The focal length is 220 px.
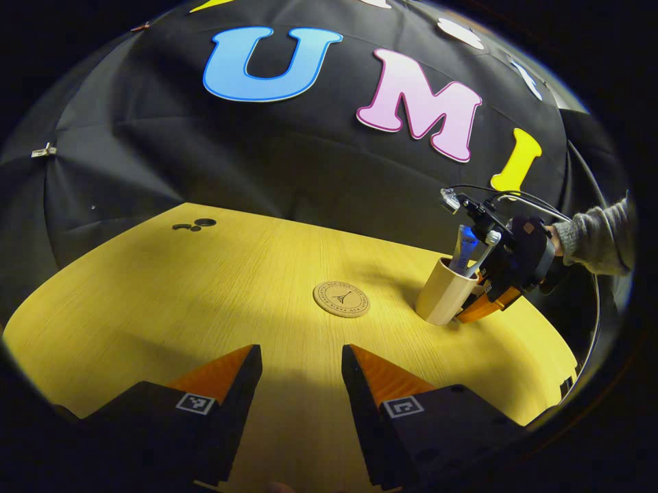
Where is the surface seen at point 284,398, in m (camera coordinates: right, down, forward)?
(-0.035, 0.151, 0.145)

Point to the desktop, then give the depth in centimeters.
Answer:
[225, 287], 26.7 centimeters

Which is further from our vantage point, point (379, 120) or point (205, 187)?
point (205, 187)

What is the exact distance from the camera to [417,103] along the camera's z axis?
1.322 ft

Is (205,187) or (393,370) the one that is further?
(205,187)

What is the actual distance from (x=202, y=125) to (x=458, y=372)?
0.738 metres

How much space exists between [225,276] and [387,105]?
53.8 centimetres

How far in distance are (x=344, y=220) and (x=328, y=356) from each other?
461 mm

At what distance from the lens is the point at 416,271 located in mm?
511

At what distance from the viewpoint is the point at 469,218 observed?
1.990 ft

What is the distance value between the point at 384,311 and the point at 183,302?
0.935ft

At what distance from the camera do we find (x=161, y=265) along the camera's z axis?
0.259m

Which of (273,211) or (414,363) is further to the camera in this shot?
(273,211)

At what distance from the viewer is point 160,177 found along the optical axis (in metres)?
0.442

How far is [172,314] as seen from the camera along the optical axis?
0.189m

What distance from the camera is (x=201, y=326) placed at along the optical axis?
192 millimetres

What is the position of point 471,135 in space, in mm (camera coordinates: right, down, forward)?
(416, -358, 449)

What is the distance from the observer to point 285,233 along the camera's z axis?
0.514m
